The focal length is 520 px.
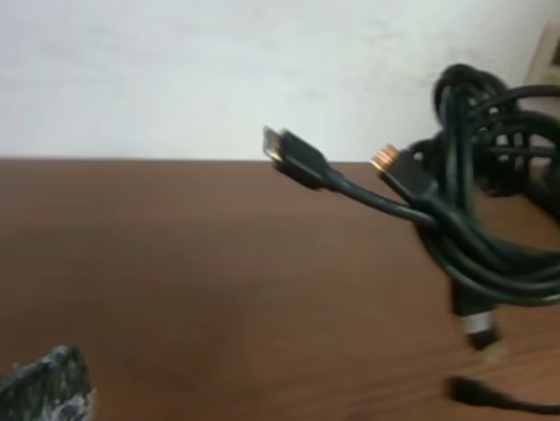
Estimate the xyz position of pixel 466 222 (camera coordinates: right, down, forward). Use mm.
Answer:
(76, 5, 206)

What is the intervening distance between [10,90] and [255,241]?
29.3 cm

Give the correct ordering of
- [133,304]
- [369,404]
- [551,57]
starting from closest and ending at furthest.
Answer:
1. [369,404]
2. [133,304]
3. [551,57]

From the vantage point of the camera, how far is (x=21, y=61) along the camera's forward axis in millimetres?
552

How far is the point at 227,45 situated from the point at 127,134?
0.155 m

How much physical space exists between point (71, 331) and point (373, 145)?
530 millimetres

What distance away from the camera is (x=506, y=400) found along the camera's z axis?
0.386m

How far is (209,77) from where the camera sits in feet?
2.080

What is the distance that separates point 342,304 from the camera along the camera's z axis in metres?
0.459

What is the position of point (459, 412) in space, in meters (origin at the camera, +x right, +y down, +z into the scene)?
(0.131, 0.147, 0.369)

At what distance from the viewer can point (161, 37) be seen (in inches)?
23.24

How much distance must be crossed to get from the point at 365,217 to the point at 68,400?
1.799ft

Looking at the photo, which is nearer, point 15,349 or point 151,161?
point 15,349

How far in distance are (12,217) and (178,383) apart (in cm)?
24.1

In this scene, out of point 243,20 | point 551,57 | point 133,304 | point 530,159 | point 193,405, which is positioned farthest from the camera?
point 551,57

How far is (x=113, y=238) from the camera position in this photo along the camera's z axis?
0.486 metres

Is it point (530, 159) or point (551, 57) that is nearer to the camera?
point (530, 159)

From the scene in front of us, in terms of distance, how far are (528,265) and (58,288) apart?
1.113 ft

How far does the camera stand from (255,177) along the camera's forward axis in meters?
0.661

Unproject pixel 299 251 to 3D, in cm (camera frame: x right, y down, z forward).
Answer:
(2.1, 4.1, 52.7)

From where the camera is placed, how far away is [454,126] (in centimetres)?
22.8

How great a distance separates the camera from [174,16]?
0.585 metres

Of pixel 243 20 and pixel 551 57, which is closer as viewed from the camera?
pixel 243 20
